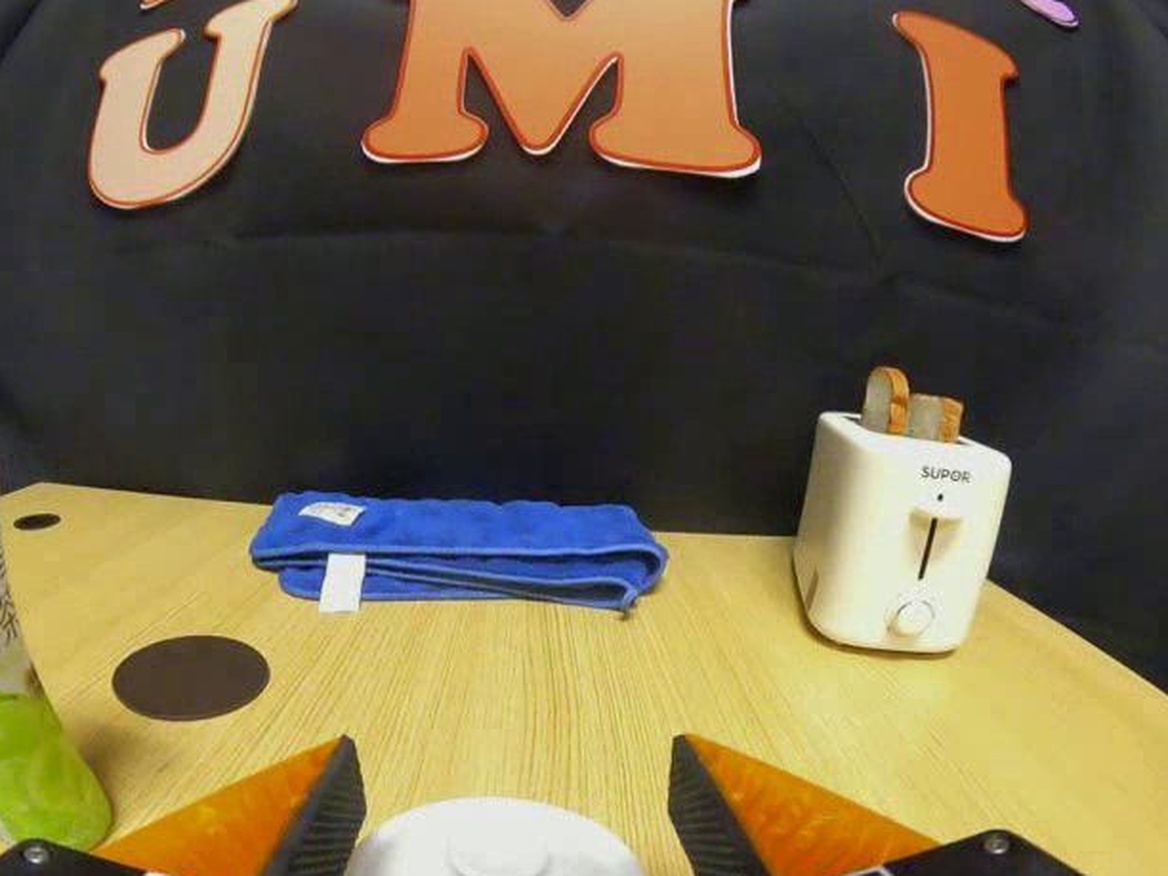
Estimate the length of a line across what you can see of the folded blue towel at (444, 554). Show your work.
Real span ≈ 37.2 cm
Endpoints: (249, 547), (666, 563)
Apparent span = √((666 - 249)² + (563 - 547)²) = 417 px
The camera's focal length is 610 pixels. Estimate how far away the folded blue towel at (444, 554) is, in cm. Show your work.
Depth = focal length · real span / apparent span = 610 · 37.2 / 417 = 54.4 cm
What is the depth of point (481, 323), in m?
0.59
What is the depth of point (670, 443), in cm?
62.1
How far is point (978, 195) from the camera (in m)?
0.45
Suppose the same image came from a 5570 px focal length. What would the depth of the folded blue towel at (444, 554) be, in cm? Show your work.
Depth = focal length · real span / apparent span = 5570 · 37.2 / 417 = 496.9 cm
